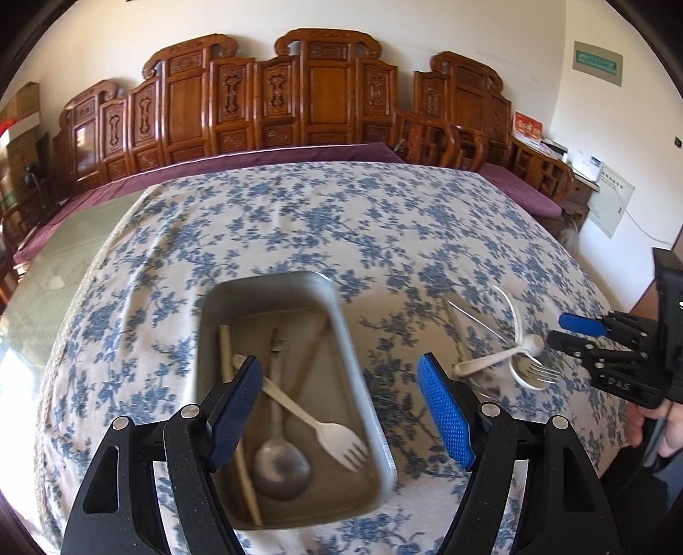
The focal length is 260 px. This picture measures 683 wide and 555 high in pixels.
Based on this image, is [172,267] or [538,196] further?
[538,196]

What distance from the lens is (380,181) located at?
55.7cm

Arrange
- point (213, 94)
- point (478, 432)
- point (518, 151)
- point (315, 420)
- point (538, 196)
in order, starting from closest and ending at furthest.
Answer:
1. point (478, 432)
2. point (315, 420)
3. point (213, 94)
4. point (538, 196)
5. point (518, 151)

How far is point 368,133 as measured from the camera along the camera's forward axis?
1.149 meters

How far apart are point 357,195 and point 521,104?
66.94 inches

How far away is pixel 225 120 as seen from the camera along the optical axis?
0.975 m

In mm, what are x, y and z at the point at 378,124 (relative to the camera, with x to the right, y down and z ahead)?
(188, -838, 1127)

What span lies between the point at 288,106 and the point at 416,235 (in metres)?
1.054

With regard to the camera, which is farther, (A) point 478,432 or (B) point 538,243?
(B) point 538,243

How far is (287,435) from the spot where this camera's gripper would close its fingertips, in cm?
11.3

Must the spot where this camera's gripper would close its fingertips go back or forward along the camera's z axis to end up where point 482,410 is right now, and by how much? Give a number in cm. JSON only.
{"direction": "back", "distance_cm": 5.7}

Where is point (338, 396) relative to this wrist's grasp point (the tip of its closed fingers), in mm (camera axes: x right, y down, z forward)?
(-2, 59, 89)

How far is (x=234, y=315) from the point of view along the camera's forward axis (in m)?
0.260

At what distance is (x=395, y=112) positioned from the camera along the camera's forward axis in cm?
107.0

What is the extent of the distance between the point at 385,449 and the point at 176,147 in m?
1.445

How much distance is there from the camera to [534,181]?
1102 mm

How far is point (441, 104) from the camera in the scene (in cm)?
109.6

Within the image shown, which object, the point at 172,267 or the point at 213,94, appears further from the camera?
the point at 213,94

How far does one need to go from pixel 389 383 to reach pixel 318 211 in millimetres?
314

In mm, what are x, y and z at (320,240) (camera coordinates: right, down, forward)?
(-30, -72, 375)

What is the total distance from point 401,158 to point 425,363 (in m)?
1.170

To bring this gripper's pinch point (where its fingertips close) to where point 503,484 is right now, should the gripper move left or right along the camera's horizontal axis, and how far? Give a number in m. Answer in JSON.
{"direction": "right", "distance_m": 0.041}

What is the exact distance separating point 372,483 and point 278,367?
0.439 feet

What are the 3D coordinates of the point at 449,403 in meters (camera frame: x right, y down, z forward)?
(0.039, 0.041, 0.084)

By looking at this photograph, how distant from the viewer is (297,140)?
1.109 meters

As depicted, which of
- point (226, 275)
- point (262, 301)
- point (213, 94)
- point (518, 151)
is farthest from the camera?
point (518, 151)

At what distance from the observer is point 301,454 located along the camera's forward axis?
0.176 meters
